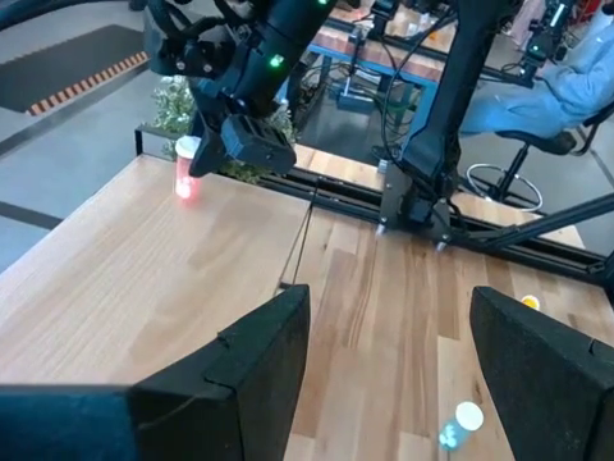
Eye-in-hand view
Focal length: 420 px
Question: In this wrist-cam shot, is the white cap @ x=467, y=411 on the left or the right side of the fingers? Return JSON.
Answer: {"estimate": "right"}

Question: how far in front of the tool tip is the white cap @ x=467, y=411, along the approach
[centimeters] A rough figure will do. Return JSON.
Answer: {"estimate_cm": 23}

